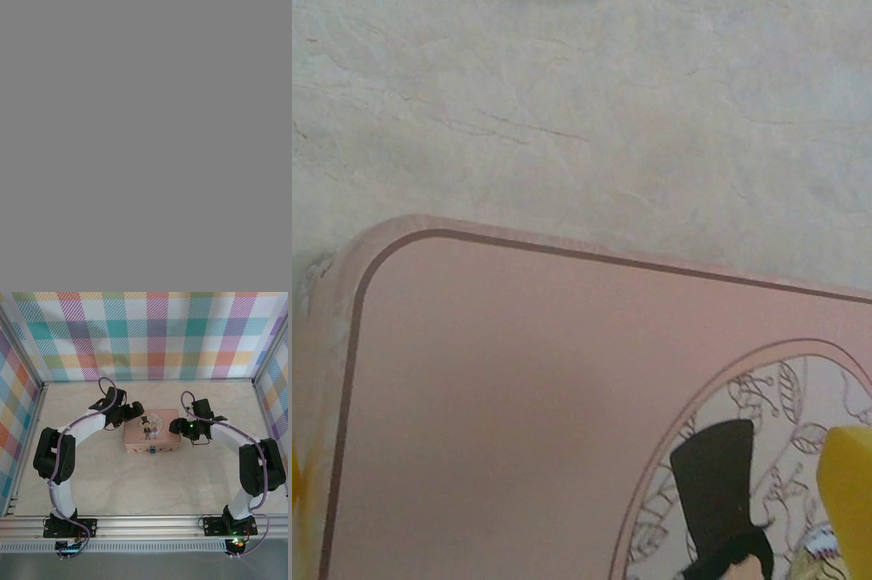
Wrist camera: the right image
After a 2.6 cm push forward along its pointing axis, is the end effector still shy of the pink lid at (535,391)? no
What's the left-right and up-down distance between where the gripper is pointing and the pink lid at (535,391), in cm? left 0.4 cm and up 0.2 cm
